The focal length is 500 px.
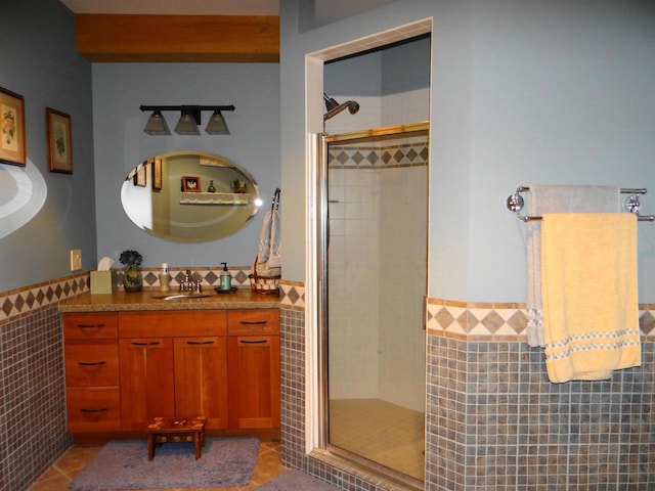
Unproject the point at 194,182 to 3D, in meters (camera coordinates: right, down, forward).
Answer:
(-0.92, -0.44, 3.47)

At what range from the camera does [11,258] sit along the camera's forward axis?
2471 mm

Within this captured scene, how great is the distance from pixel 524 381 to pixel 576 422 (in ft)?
0.98

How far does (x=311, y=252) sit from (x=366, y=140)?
644 mm

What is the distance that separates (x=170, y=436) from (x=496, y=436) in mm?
1788

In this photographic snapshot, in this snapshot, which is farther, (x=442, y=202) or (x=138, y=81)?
(x=138, y=81)

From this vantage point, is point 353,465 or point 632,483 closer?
point 632,483

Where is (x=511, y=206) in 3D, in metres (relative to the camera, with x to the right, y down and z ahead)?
(0.75, -0.16, 2.04)

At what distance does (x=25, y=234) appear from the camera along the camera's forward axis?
2588 millimetres

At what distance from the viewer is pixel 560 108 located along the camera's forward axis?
6.70 ft

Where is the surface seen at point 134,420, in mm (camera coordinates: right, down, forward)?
(-1139, 1036, 2955)

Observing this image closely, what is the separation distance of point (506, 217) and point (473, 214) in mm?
143

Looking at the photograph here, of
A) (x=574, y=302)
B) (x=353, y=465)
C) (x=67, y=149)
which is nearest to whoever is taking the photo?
(x=574, y=302)

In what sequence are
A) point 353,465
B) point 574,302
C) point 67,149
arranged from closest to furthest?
point 574,302 → point 353,465 → point 67,149

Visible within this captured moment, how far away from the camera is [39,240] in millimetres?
2730

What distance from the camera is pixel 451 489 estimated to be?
7.07 feet

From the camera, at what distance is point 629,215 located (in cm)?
201

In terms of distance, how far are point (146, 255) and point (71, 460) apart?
4.40 feet

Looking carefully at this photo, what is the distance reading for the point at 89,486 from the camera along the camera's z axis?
256 centimetres

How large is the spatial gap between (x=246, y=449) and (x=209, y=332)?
724mm

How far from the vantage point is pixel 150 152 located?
3.46m

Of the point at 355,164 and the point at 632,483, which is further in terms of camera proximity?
the point at 355,164

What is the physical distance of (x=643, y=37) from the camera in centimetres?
206
